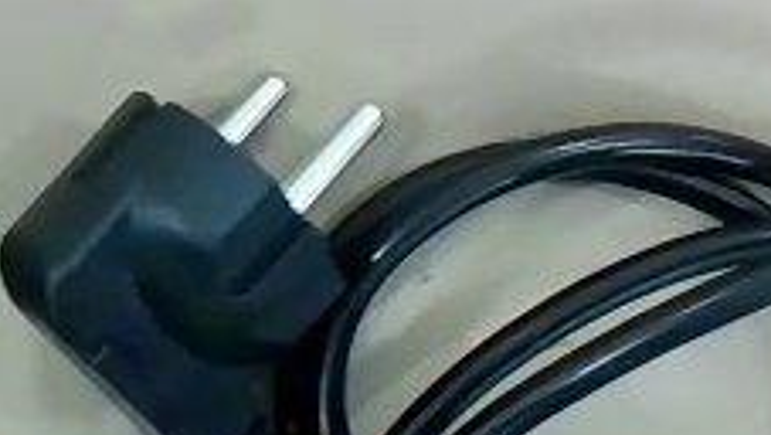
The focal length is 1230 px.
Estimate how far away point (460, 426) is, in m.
0.16
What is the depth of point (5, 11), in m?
0.16
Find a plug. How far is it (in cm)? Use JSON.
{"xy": [171, 266], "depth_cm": 14.2}
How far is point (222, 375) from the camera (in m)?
0.15
